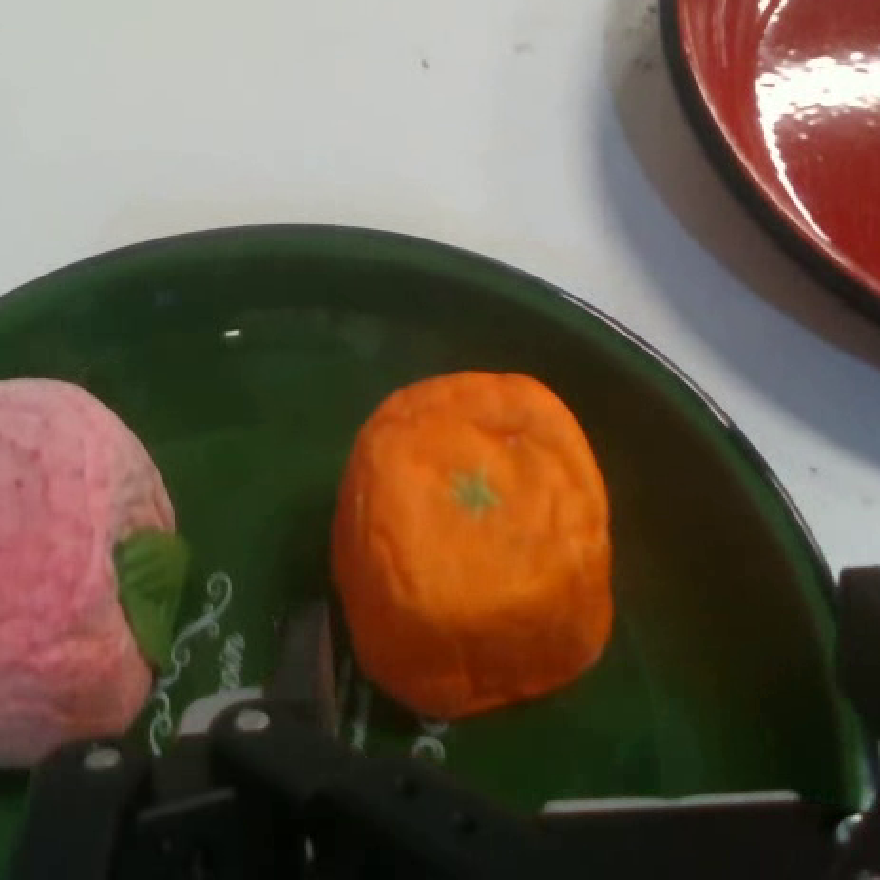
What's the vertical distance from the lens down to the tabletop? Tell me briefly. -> It's 24.1 cm up.
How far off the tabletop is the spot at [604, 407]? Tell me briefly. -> It's 2.2 cm up.
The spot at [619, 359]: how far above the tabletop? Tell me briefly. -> Its height is 3.0 cm.
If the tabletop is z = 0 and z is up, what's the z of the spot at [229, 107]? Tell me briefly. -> Its height is 0.0 cm.
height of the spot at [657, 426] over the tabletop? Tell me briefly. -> It's 2.6 cm up.
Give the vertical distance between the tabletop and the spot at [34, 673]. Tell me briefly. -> It's 4.7 cm up.
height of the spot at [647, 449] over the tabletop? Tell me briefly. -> Its height is 2.1 cm.
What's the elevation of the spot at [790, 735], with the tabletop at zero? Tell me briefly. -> Its height is 1.8 cm.
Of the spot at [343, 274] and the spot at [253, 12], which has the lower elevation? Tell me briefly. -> The spot at [253, 12] is lower.
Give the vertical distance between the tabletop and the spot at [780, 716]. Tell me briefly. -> Its height is 1.7 cm.
